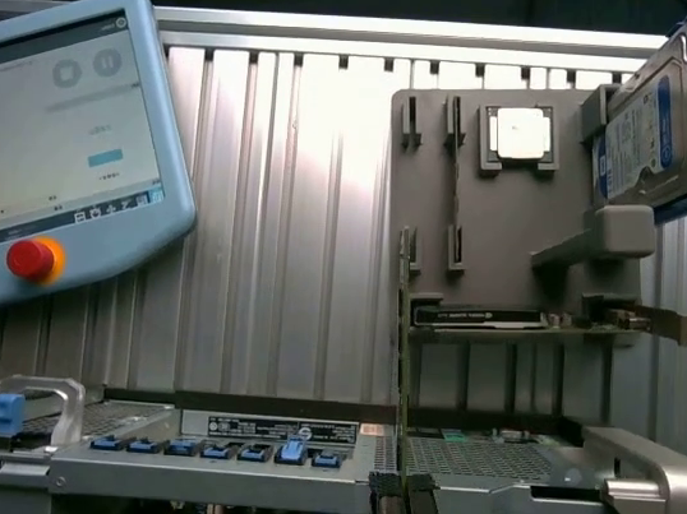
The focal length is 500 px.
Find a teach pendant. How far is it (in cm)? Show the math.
Position in the image: (60, 139)
Edges: (32, 11), (88, 282)
Span in pixels = √((88 − 32)² + (282 − 11)²) = 277 px
Real span ≈ 22.8 cm
Depth = focal length × real span ÷ span in pixels = 500 × 22.8 ÷ 277 = 41.2 cm
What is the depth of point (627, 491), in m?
0.255
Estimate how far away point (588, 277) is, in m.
0.417
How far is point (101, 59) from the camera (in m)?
0.402
